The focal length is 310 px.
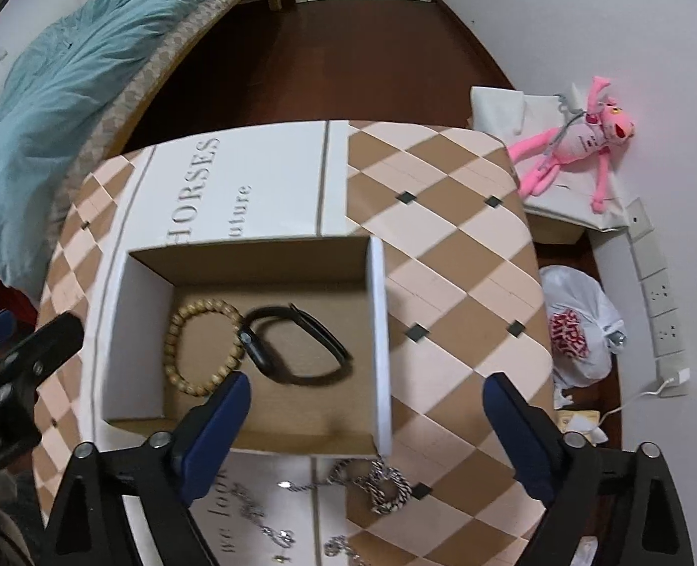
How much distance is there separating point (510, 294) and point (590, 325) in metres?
0.412

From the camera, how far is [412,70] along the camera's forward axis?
103.3 centimetres

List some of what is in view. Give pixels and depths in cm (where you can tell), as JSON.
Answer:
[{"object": "power strip", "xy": [659, 290]}, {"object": "thick silver chain", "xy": [385, 487]}, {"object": "wooden bead bracelet", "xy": [203, 350]}, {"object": "pink plush toy", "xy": [582, 146], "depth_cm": 49.7}, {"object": "black smartwatch", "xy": [295, 345], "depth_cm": 21.9}, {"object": "checkered table", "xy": [457, 270], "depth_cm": 23.6}]

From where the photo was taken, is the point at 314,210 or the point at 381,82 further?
the point at 381,82

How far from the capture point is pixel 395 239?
0.248m

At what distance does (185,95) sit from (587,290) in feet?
5.264

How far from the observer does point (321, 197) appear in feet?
0.868

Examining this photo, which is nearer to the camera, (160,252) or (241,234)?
(160,252)

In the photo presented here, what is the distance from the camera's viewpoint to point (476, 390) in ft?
0.664

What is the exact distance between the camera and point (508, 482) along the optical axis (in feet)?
0.570

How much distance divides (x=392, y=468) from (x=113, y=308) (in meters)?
0.221

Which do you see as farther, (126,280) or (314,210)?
(314,210)

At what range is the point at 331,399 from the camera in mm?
204

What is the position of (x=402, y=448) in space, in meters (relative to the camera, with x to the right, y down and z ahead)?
(0.037, 0.116, 0.191)

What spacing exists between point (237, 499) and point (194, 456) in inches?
6.63

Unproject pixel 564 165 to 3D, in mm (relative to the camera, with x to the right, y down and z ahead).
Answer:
(522, -293, 575)

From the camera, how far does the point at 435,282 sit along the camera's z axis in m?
0.233

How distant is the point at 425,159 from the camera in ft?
0.912
